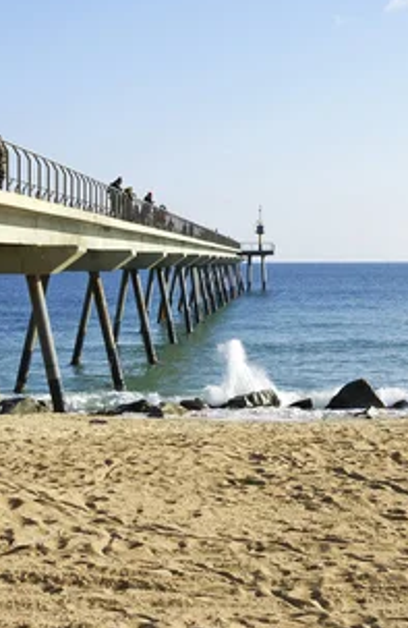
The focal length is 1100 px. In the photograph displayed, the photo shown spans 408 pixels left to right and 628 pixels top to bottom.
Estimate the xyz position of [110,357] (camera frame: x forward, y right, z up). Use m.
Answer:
(32.10, -2.69, -1.25)

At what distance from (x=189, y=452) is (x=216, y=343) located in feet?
121

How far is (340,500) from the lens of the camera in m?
10.3

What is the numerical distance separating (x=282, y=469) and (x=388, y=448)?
2077 mm

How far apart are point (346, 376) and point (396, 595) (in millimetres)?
29862

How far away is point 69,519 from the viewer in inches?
369

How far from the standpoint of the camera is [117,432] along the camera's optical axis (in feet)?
54.5

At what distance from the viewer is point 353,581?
7922mm

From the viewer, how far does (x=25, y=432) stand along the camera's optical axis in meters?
16.8

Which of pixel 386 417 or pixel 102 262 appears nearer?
pixel 386 417

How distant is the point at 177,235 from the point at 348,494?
37.0 meters

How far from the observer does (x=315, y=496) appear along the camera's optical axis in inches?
415

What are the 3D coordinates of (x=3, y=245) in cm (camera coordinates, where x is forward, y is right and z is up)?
(2432, -442, 151)

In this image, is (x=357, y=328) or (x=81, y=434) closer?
(x=81, y=434)

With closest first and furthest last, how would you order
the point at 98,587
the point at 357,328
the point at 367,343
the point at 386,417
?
the point at 98,587, the point at 386,417, the point at 367,343, the point at 357,328

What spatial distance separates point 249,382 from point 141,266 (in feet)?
31.2

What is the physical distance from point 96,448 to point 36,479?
2573 mm

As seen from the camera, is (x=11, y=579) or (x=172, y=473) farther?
(x=172, y=473)

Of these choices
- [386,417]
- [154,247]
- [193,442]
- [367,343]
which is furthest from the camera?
[367,343]

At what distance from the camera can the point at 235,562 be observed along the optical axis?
8.32 metres

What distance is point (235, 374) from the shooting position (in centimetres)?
3427

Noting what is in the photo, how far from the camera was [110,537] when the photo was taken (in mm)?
8867

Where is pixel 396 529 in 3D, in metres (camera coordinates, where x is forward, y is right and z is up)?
(9.38, 1.63, -1.82)
